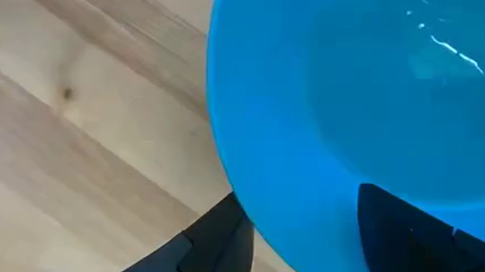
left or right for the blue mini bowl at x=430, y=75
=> Should be right.
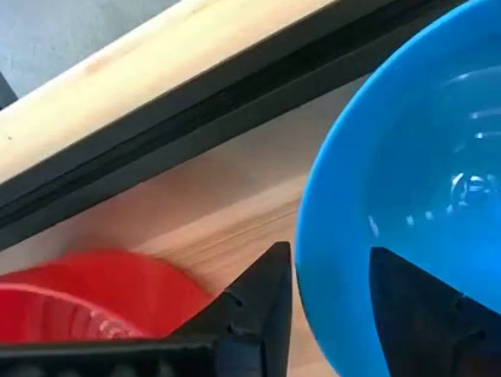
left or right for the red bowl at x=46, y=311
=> Should be left.
